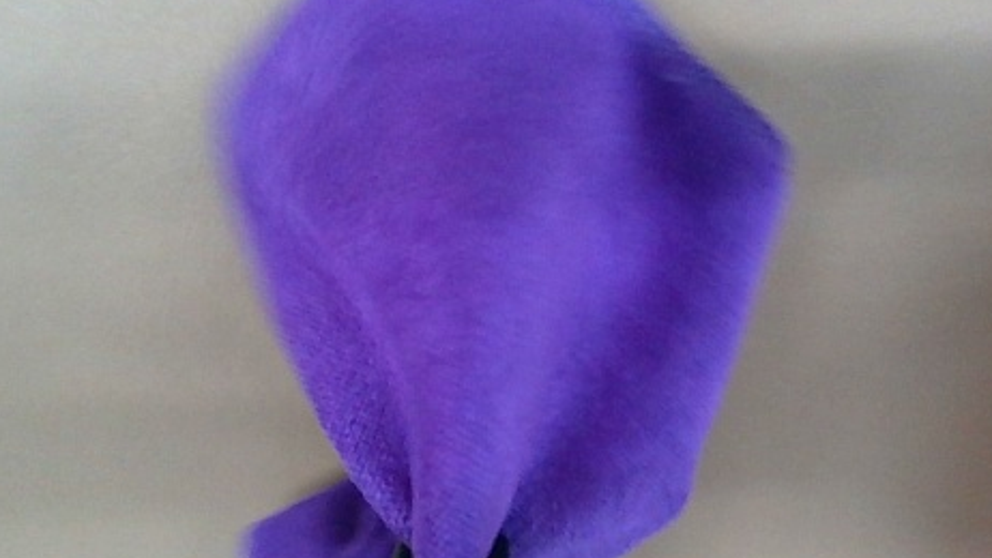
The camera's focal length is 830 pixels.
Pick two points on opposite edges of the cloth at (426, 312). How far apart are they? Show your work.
True size: about 12.8 cm
Edges: (226, 148), (673, 514)
Size in the image = sqrt((673 - 226)^2 + (514 - 148)^2) = 578 px
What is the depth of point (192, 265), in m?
0.211
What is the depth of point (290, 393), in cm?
22.4
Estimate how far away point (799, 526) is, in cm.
24.3
